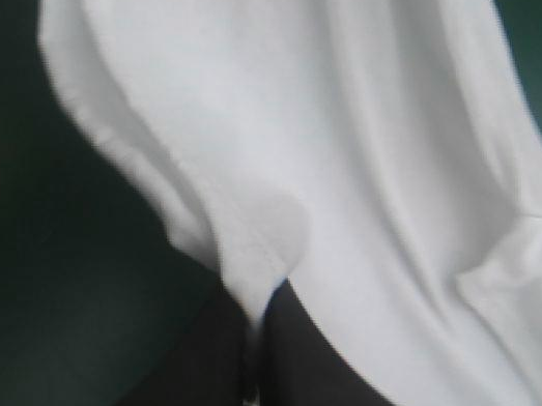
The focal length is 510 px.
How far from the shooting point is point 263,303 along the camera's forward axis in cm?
10.5

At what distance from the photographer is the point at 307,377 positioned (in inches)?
3.11

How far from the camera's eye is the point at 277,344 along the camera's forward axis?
8.9 centimetres

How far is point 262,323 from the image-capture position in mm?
103

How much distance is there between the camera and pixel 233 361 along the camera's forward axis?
86 mm

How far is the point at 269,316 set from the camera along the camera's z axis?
0.328 feet

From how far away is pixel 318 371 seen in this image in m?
0.081
